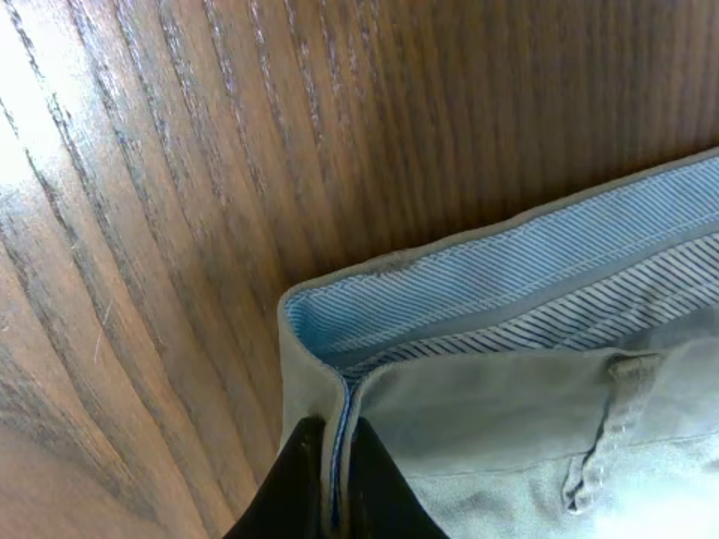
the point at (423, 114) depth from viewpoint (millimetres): 89
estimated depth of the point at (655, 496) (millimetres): 157
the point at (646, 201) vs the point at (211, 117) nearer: point at (211, 117)
